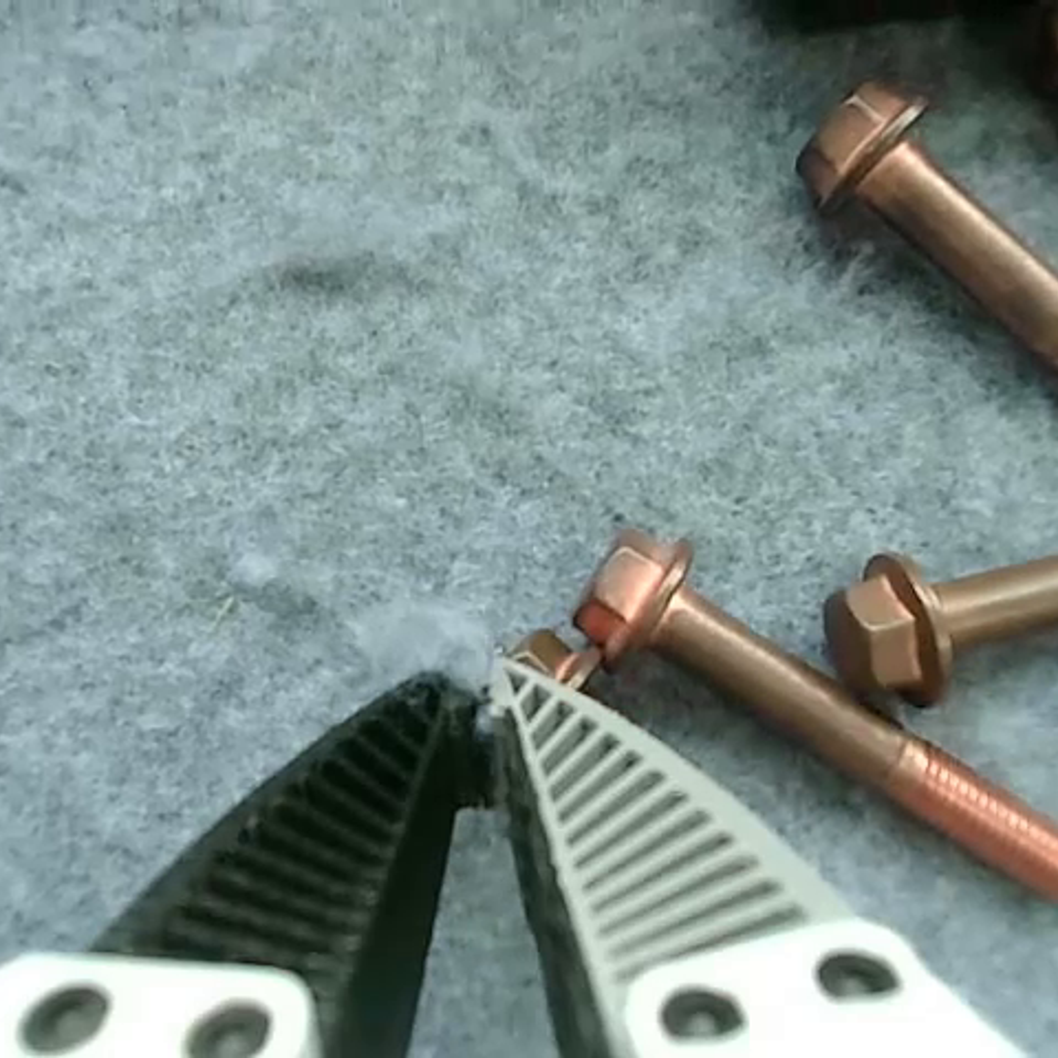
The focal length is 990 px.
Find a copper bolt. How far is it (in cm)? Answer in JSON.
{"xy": [638, 605], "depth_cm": 12.8}
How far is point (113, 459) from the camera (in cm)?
14.7
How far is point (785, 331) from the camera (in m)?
0.146
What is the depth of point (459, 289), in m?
0.148
